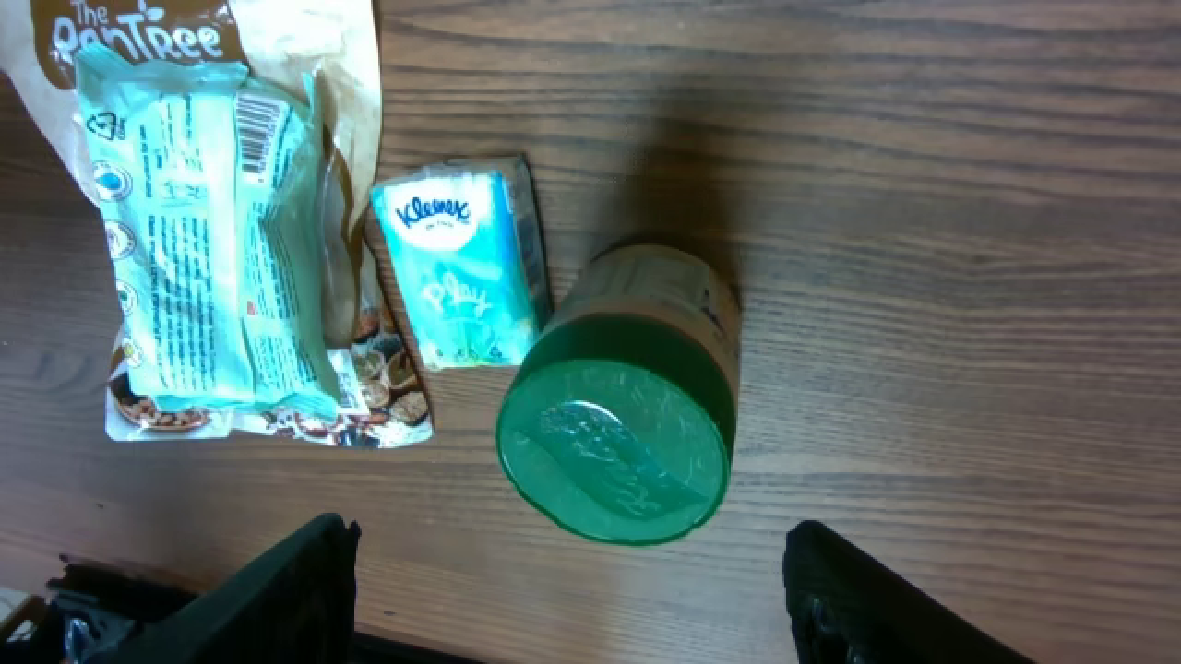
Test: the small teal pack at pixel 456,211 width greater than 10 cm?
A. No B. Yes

A

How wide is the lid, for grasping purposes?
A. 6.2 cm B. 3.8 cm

A

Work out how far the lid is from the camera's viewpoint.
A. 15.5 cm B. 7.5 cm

A

